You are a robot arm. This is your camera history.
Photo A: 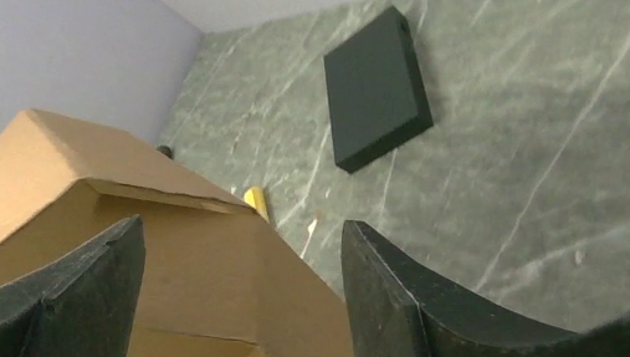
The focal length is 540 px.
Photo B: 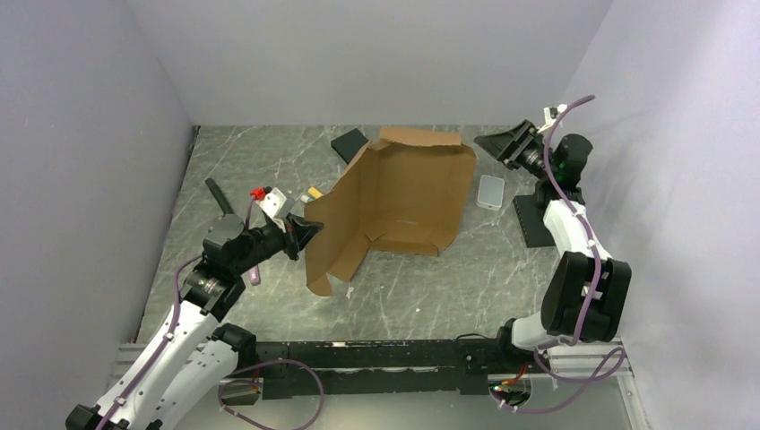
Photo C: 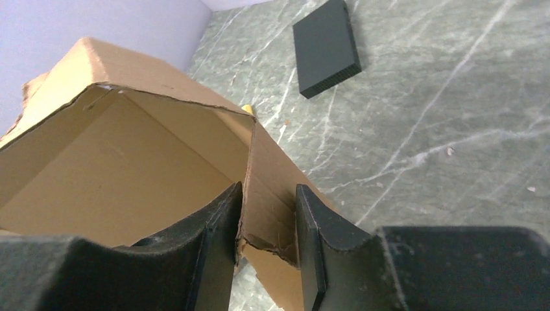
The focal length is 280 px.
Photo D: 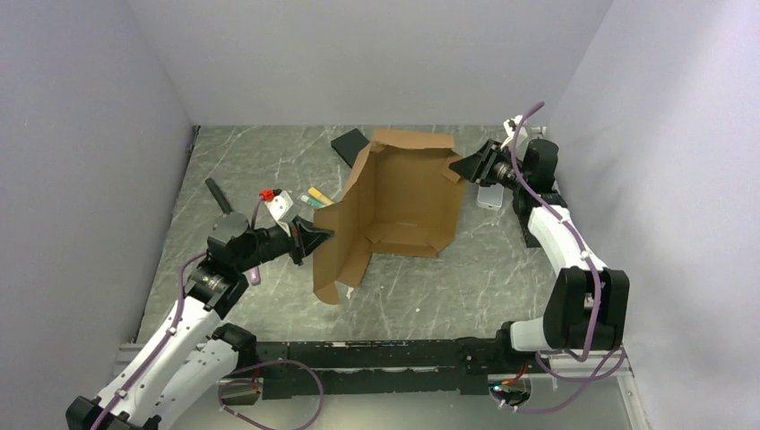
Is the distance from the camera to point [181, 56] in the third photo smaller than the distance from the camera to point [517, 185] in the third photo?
no
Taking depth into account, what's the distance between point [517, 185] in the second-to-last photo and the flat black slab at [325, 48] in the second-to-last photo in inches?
Somewhere around 12.3 inches.
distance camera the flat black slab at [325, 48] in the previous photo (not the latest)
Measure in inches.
About 17.8 inches.
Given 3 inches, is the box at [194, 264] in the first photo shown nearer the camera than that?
no
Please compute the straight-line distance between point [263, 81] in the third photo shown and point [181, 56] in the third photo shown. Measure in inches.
Looks like 16.5 inches.
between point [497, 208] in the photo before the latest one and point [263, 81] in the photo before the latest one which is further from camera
I'd go with point [263, 81] in the photo before the latest one.
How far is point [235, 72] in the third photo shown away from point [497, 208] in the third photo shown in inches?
~21.8 inches
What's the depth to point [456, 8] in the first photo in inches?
Approximately 21.4 inches.
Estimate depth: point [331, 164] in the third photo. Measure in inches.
Maybe 15.9 inches.
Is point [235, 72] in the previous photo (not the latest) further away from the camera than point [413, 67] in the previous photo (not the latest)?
yes
